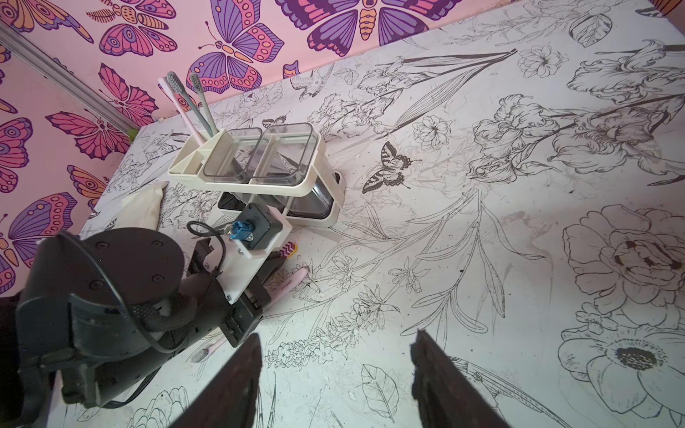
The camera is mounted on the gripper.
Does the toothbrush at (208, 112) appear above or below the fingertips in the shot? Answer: above
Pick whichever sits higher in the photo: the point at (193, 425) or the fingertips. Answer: the fingertips
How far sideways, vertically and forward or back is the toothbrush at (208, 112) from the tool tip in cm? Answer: left 18 centimeters; up 5 centimeters; forward 29 centimeters
